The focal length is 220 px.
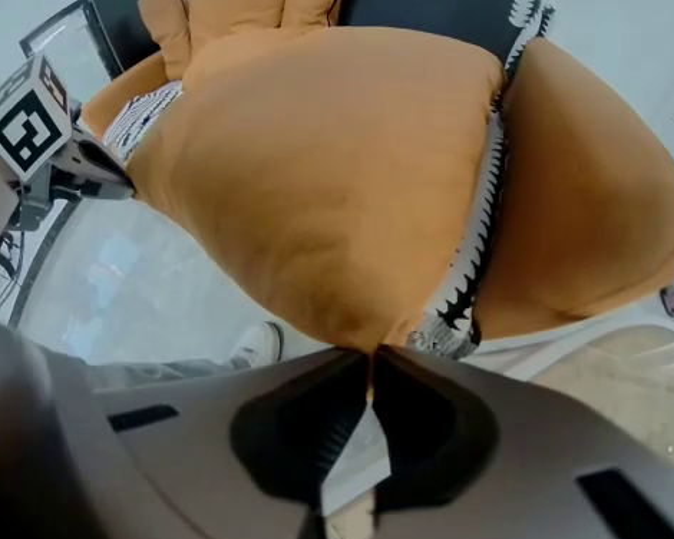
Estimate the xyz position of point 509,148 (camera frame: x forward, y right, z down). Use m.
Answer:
(0.209, 0.233, -0.162)

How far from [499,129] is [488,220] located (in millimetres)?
199

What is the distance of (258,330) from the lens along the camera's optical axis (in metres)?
0.53

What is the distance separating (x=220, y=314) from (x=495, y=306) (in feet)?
2.21

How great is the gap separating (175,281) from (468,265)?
2.961 ft

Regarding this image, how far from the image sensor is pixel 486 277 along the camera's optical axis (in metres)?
0.20

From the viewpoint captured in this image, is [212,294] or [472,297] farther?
[212,294]

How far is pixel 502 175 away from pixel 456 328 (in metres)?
0.21

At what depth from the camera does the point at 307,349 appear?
0.52 m

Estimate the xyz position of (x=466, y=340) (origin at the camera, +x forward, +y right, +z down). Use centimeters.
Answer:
(21.6, 14.4, 8.4)

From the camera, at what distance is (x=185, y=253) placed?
0.74m

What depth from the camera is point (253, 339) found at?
52.0 cm

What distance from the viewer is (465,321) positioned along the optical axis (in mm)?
212

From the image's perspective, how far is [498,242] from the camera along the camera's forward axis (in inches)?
7.47

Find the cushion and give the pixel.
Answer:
(323, 187)

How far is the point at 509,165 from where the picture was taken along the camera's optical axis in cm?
20.1
